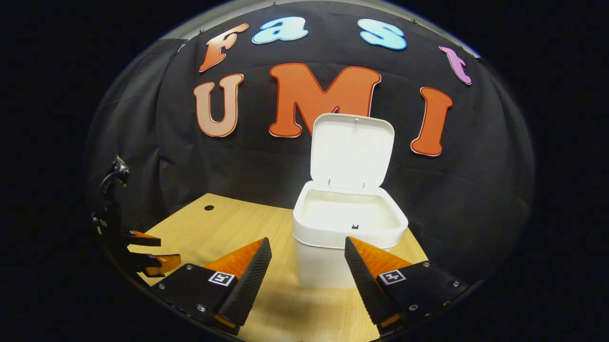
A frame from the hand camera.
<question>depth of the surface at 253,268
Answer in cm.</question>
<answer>About 8.8 cm.</answer>
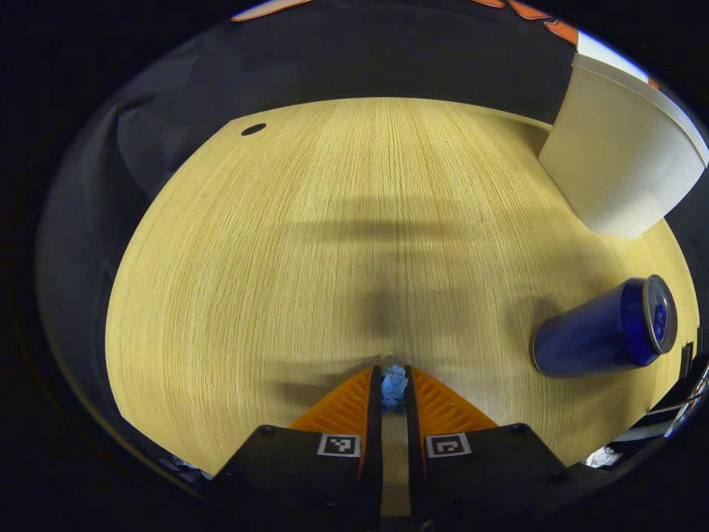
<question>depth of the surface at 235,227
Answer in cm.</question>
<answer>About 23.0 cm.</answer>
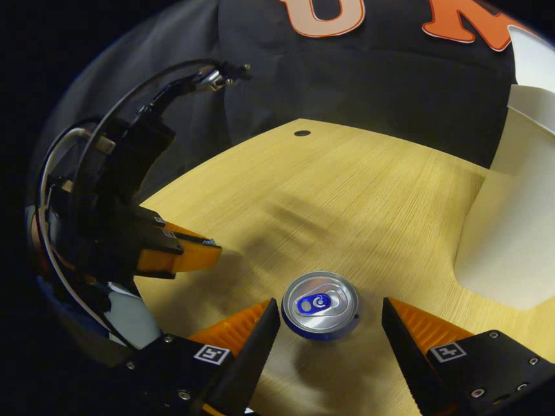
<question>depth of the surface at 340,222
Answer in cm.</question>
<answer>About 28.3 cm.</answer>
